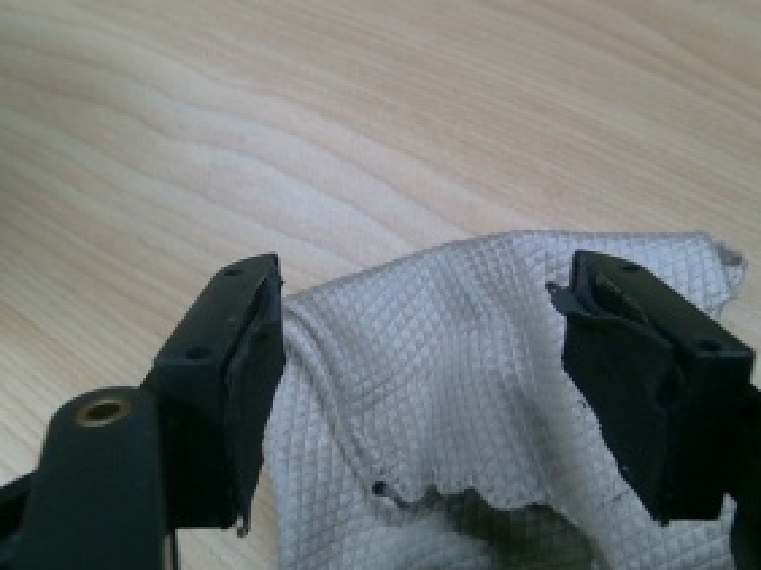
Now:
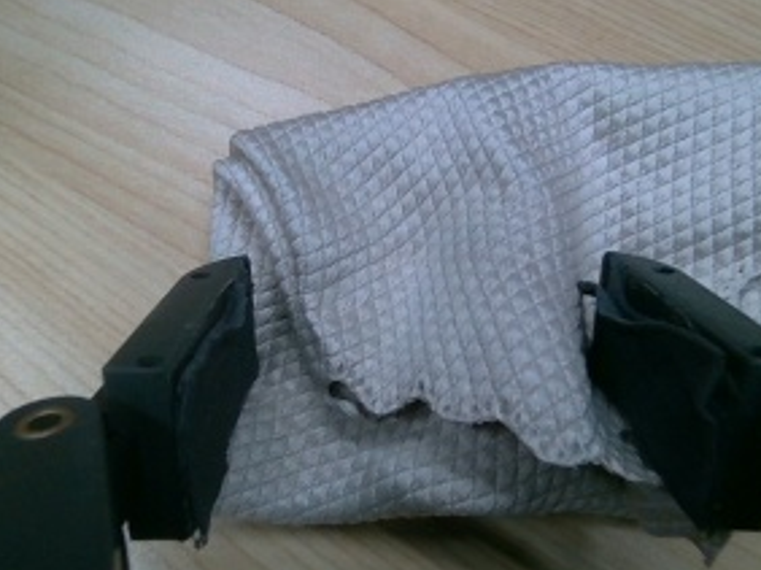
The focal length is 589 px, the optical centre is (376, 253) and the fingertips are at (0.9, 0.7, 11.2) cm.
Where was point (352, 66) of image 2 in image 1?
[366, 227]
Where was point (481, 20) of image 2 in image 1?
[464, 183]
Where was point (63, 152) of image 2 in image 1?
[145, 303]
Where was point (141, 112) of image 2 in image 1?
[204, 269]
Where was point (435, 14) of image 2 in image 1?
[429, 180]
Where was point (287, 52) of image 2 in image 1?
[316, 217]
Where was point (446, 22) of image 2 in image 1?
[437, 186]
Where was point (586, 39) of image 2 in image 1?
[548, 195]
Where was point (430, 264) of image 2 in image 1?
[437, 384]
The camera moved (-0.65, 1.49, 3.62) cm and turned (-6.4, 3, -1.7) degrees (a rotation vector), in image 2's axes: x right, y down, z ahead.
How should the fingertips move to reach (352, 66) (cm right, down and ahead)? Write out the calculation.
Match in image 1: (366, 227)
Lens distortion: small
Corrected for the turn = (366, 227) rotated by (6.4, -3, 1.7) degrees = (337, 160)
Disparity in y = 160 - 66 = 94 px
Pixels from centre = 160 - 253 = -93 px
Depth = (focal length × move down - pixels from centre × move ahead) / disparity = (589 × 1.49 - (-93) × 3.62) / 94 = (877.61 - (-336.66)) / 94 = 1214.27 / 94 = 12.9 cm
Right of the camera = (x - centre x) × depth / focal length = (352 - 376) × 12.9 / 589 = -0.5 cm
Down from the camera = (y - centre y) × depth / focal length = (66 - 253) × 12.9 / 589 = -4.1 cm
Offset = (right, down, depth) - fingertips = (-0.5, -4.1, 12.9) - (0.9, 0.7, 11.2) = (-1.4, -4.8, 1.7) cm
Between the fingers? no
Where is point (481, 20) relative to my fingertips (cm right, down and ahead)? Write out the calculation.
Match in image 1: (464, 183)
Lens distortion: small
Corrected for the turn = (464, 183) rotated by (6.4, -3, 1.7) degrees = (437, 118)
Disparity in y = 118 - 20 = 98 px
Pixels from centre = 118 - 253 = -135 px
Depth = (focal length × move down - pixels from centre × move ahead) / disparity = (589 × 1.49 - (-135) × 3.62) / 98 = (877.61 - (-488.7)) / 98 = 1366.31 / 98 = 13.9 cm
Right of the camera = (x - centre x) × depth / focal length = (481 - 376) × 13.9 / 589 = 2.5 cm
Down from the camera = (y - centre y) × depth / focal length = (20 - 253) × 13.9 / 589 = -5.5 cm
Offset = (right, down, depth) - fingertips = (2.5, -5.5, 13.9) - (0.9, 0.7, 11.2) = (1.6, -6.2, 2.7) cm
Between the fingers? no
